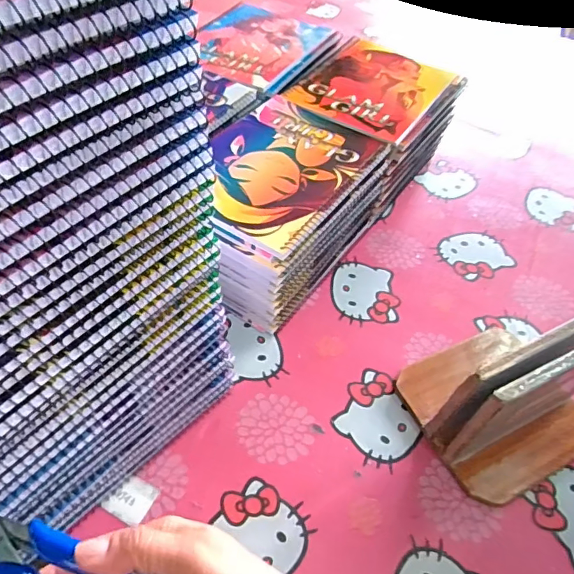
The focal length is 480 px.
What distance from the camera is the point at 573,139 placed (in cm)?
75.5

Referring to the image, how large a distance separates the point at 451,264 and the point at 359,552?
0.331 metres

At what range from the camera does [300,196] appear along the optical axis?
44.3 cm

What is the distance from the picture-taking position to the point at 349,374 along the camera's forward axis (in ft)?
1.513

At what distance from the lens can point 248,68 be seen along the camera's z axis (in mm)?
591

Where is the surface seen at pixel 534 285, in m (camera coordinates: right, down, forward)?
(0.282, -0.002, 0.551)

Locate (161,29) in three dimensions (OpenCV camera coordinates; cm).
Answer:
(-4.9, -10.1, 18.9)

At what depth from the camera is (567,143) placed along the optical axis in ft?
2.445

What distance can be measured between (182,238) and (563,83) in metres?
0.825

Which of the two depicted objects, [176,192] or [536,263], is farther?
[536,263]

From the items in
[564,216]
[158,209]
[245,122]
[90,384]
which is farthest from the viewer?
[564,216]

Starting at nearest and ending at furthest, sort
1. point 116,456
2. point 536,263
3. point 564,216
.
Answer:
point 116,456 < point 536,263 < point 564,216

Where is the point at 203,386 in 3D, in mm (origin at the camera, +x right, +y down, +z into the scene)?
(-68, 81, 395)

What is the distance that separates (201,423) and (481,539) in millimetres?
241

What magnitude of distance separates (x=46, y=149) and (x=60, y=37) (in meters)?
0.038

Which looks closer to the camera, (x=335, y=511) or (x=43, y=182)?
(x=43, y=182)

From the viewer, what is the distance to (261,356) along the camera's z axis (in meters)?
0.467

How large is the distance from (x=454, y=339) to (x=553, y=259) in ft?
0.638

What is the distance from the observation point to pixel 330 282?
0.532 m

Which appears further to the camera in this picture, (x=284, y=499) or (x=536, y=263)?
(x=536, y=263)

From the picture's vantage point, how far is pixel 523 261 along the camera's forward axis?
57.2 centimetres

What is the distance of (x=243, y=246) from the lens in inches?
16.25

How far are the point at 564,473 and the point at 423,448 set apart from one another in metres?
0.120
